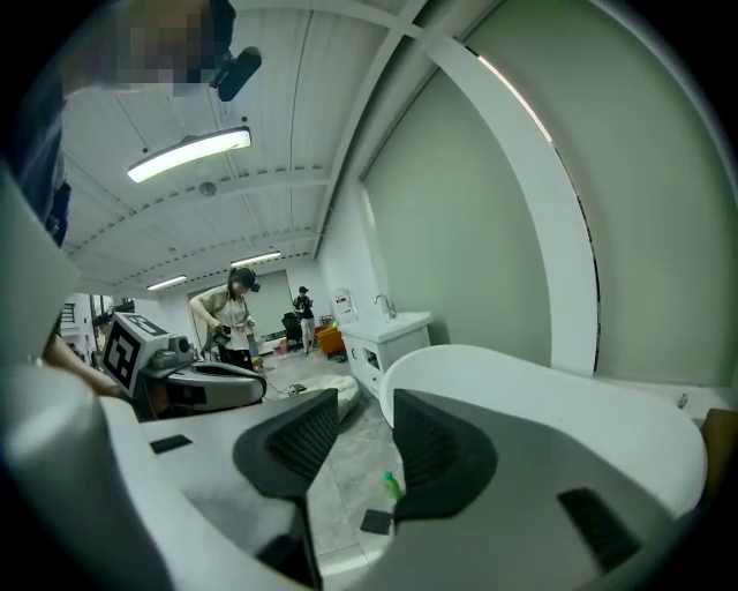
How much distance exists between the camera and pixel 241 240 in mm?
3097

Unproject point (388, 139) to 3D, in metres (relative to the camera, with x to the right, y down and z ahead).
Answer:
(0.177, -1.569, 1.338)

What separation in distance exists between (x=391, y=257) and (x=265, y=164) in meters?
1.884

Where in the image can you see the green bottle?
[392, 485]

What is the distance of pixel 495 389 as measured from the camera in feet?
2.352

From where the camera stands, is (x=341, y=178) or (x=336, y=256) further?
(x=336, y=256)

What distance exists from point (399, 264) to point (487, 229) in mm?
965

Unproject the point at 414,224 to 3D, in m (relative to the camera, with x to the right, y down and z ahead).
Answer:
(0.382, -0.647, 1.397)

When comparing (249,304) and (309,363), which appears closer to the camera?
(309,363)

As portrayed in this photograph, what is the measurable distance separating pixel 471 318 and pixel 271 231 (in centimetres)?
379.2

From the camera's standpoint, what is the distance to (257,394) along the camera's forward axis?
159mm

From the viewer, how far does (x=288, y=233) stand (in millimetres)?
3471

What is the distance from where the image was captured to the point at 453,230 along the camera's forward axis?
107.1 centimetres

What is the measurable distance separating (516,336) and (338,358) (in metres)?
2.964

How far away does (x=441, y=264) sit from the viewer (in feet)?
4.105

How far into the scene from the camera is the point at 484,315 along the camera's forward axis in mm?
1003

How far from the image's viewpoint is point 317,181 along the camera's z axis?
1977 millimetres

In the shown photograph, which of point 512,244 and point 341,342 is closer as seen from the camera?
point 512,244
